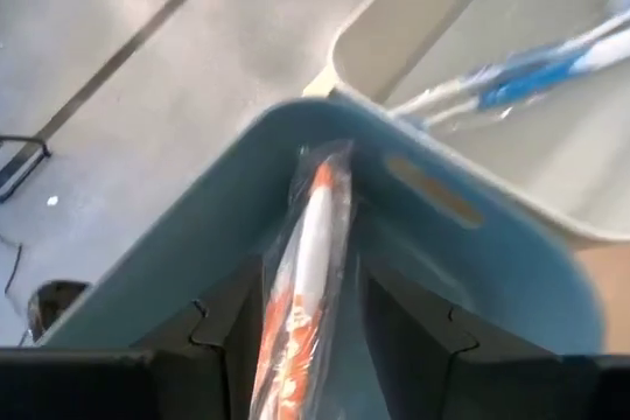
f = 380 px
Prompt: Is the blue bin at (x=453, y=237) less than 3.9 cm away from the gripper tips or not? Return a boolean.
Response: false

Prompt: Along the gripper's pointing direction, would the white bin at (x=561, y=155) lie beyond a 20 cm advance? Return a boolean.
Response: false

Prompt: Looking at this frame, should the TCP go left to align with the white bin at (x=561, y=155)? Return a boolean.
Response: false

